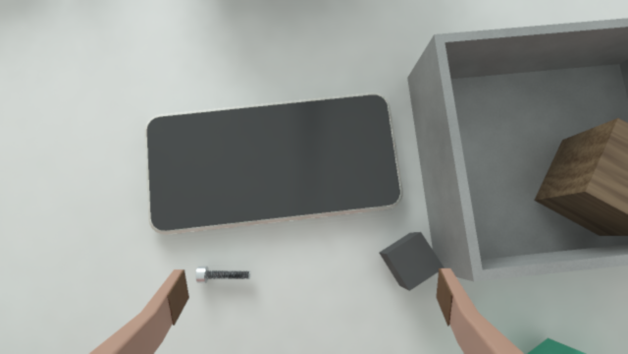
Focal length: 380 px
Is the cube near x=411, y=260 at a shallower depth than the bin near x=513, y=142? yes
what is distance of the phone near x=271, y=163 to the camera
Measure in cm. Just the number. 22.3
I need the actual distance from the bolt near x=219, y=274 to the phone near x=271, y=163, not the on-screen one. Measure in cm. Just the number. 6.9
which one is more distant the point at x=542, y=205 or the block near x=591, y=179 point at x=542, y=205
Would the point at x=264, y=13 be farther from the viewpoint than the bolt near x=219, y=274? yes
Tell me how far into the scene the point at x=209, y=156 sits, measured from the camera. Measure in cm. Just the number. 22.3
